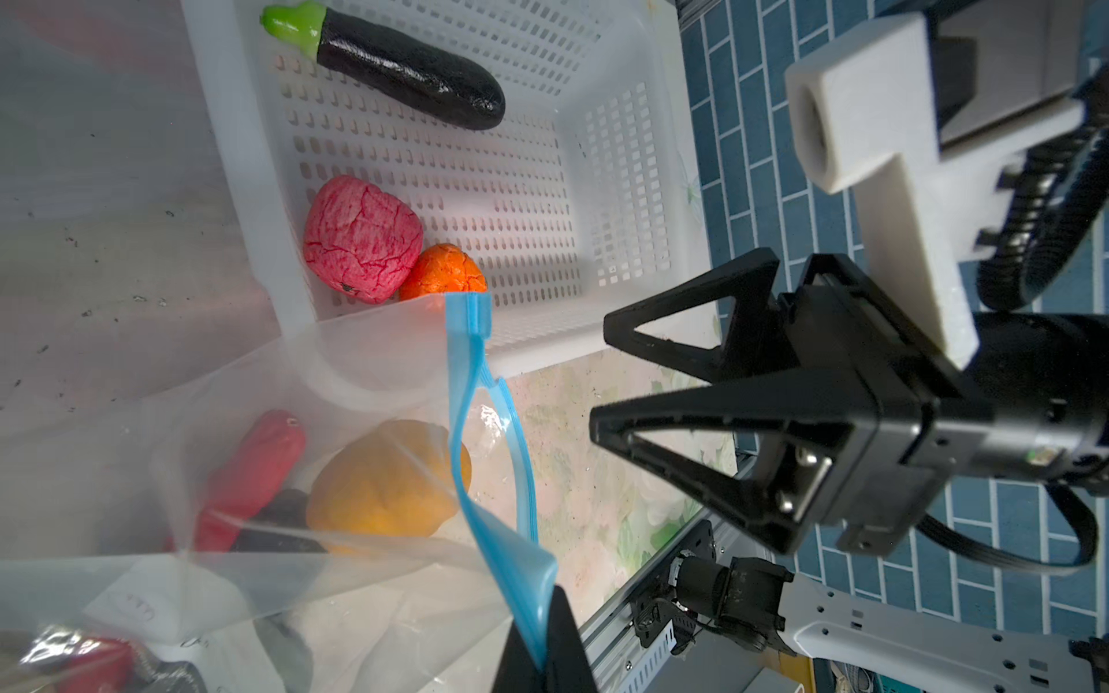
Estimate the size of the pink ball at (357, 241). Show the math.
Physical span: about 5.6 cm
Opposite edges: (332, 287), (386, 192)
Span in the image = sqrt((386 - 332)^2 + (287 - 192)^2) = 109 px
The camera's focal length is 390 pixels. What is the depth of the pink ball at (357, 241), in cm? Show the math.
Distance = focal length * physical span / span in the image = 390 * 5.6 / 109 = 20.0 cm
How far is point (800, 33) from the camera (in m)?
0.548
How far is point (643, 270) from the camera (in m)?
0.393
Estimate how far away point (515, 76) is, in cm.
34.7
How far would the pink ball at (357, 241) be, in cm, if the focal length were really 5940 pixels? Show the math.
Distance = focal length * physical span / span in the image = 5940 * 5.6 / 109 = 305.2 cm
